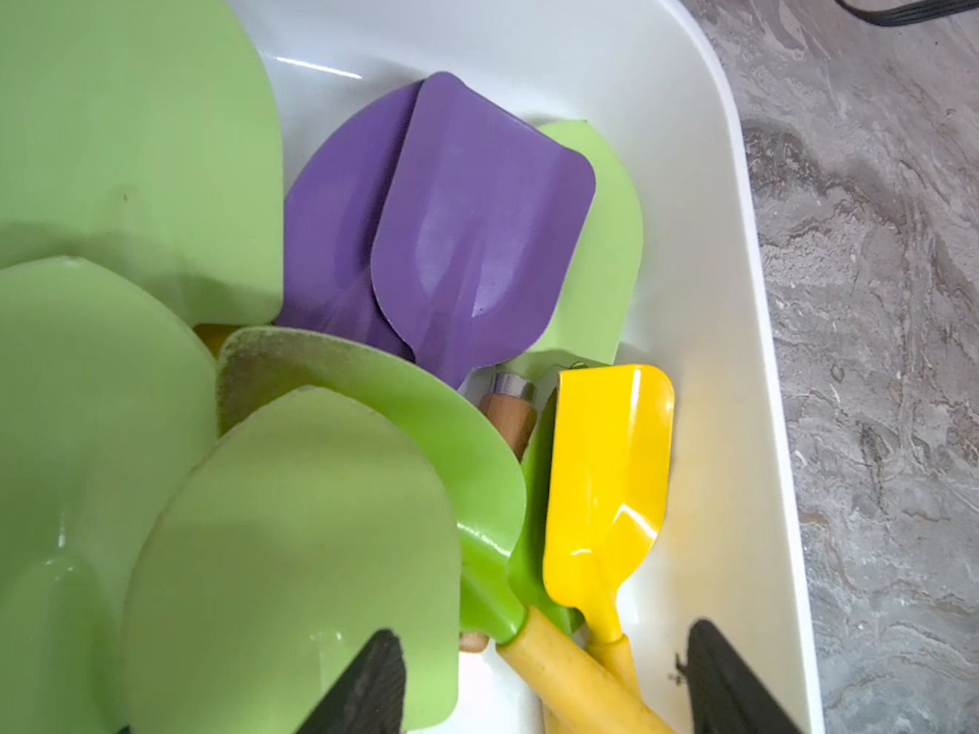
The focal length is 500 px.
- the yellow shovel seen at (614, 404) from gripper fingertips (inches): 4
